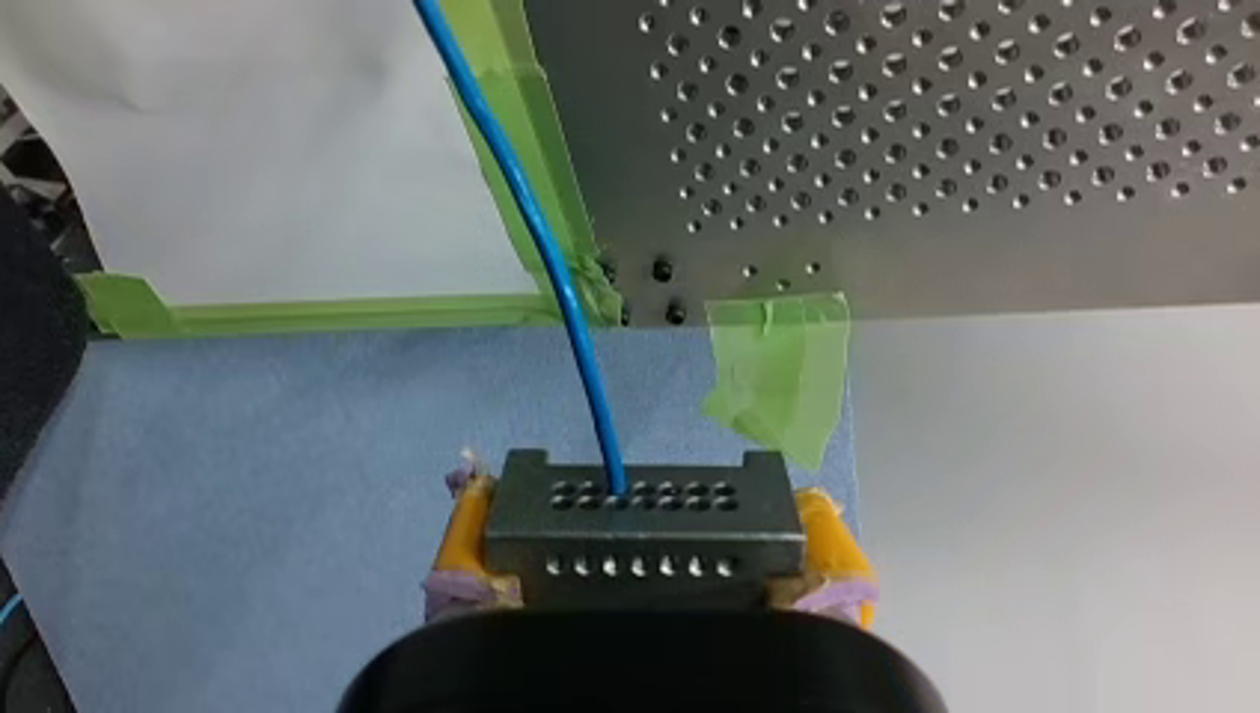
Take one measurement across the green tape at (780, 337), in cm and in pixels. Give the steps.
Actual span ≈ 6.7 cm
Edges: (718, 378), (843, 382)
Apparent span = √((843 - 718)² + (382 - 378)²) = 125 px
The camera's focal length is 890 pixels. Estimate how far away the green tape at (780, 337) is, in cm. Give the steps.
Depth = focal length · actual span / apparent span = 890 · 6.7 / 125 = 47.7 cm
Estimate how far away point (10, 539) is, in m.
0.685
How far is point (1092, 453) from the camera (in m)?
0.656
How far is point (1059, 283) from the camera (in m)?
0.410
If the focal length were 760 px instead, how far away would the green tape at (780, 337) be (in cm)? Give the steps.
Depth = focal length · actual span / apparent span = 760 · 6.7 / 125 = 40.7 cm
